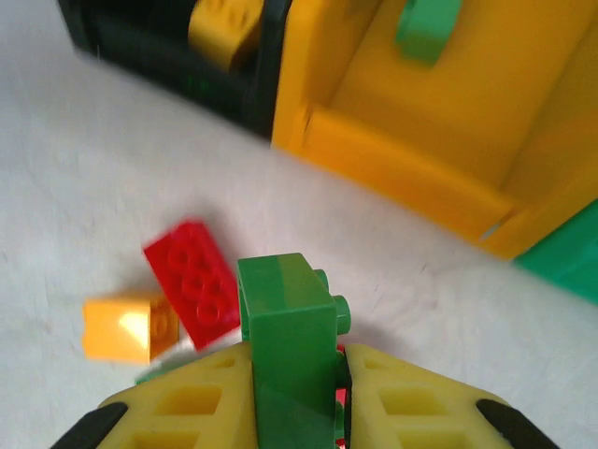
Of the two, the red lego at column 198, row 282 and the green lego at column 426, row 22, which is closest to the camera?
The green lego, by the look of it.
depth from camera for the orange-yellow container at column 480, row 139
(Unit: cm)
That's 18.7 cm.
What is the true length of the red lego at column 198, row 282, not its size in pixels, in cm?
Somewhere around 6.1 cm.
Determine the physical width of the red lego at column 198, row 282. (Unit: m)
Maybe 0.035 m.
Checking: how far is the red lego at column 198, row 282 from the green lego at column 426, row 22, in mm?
It's about 166 mm.
